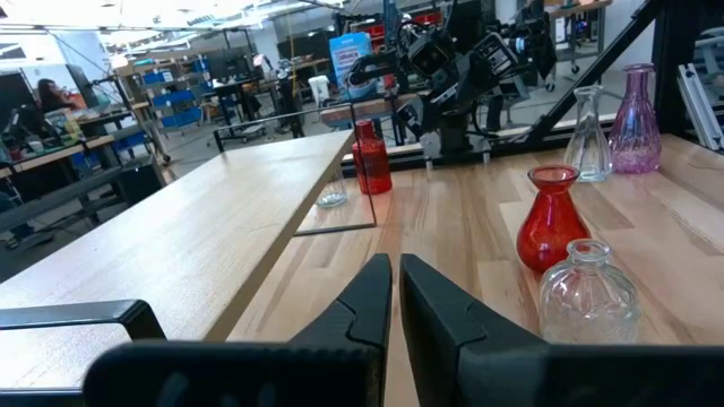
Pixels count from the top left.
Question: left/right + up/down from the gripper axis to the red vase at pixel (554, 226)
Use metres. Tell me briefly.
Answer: You'd move 0.165 metres right and 0.077 metres down.

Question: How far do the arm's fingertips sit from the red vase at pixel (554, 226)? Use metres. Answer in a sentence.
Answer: Measured from the fingertips, the red vase at pixel (554, 226) is 0.282 metres away.

